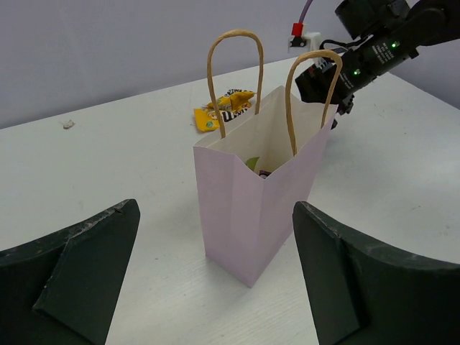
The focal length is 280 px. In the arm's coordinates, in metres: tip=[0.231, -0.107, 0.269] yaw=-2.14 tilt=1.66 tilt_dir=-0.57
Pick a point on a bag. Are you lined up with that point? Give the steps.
Bag: at (246, 208)
Where the gripper would land if it went straight down: (215, 342)
Offset right in the picture ≈ 0.028 m
Offset up in the picture ≈ 0.076 m
Picture right, in the arm's axes = (cos(yaw), sin(yaw)) = (cos(-2.14), sin(-2.14)) = (-0.539, -0.842)
Picture up, in the arm's axes = (-sin(yaw), cos(yaw)) = (0.842, -0.539)
Move = offset right × picture right + offset up × picture up = 0.028 × (-0.539, -0.842) + 0.076 × (0.842, -0.539) = (0.049, -0.065) m
Target = tip + move = (0.231, -0.107) + (0.049, -0.065) = (0.280, -0.172) m
Distance to move = √(0.049² + (-0.065)²) = 0.081 m
Lined up (within 0.02 m)? 0.081 ≥ 0.02, so no
